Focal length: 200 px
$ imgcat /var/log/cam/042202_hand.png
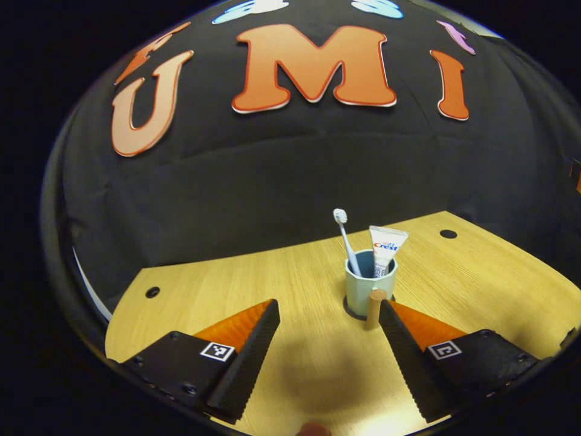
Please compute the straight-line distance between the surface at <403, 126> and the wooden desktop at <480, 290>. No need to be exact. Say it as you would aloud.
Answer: Seventeen inches.
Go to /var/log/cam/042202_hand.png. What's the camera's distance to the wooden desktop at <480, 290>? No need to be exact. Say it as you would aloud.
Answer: Eight inches.
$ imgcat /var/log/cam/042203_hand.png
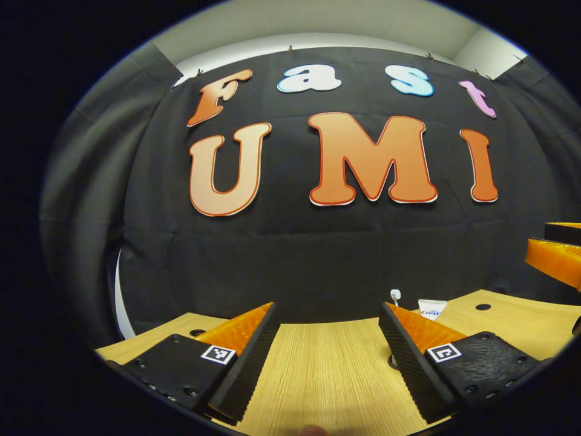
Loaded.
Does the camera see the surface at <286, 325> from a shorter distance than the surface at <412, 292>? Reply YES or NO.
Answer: NO.
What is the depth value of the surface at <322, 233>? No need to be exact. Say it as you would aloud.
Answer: Seventeen inches.
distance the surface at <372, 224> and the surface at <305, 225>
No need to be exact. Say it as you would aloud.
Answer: Six inches.
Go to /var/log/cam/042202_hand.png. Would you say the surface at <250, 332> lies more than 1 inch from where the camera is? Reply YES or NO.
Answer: YES.
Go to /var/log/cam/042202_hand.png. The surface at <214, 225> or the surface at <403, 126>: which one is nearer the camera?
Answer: The surface at <403, 126>.
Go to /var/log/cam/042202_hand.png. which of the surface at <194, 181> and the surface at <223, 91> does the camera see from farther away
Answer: The surface at <194, 181>.
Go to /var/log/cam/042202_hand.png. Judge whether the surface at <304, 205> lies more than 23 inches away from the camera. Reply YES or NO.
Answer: NO.
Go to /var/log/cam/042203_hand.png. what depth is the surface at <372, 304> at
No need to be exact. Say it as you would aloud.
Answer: Sixteen inches.
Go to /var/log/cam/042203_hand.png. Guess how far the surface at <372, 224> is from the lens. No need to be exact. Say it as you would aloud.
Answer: Sixteen inches.
